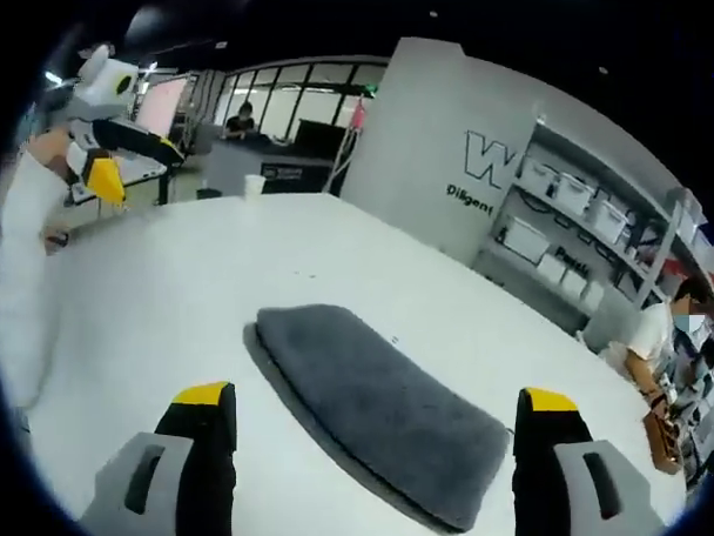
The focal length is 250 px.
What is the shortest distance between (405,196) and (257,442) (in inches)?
105.72

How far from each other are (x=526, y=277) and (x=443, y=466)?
2420mm

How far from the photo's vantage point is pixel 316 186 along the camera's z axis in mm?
2722

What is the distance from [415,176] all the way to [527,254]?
1.409 metres

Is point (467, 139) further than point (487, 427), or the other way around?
point (467, 139)

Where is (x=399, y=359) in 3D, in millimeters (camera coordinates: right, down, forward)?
(59, 127, 326)

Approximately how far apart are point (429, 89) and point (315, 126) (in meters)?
1.869

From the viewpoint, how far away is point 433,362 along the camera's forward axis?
37.9 centimetres

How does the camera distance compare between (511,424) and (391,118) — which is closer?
(511,424)

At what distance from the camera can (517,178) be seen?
1.506 m

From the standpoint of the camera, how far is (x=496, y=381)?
0.370m

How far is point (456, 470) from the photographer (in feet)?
0.611

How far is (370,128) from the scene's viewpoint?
2501 millimetres

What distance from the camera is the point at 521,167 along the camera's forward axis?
155.2cm

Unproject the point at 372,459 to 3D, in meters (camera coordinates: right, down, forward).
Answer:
(0.014, 0.191, 0.195)

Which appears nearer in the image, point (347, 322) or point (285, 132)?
point (347, 322)

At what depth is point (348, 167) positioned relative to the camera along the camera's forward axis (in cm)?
276.9
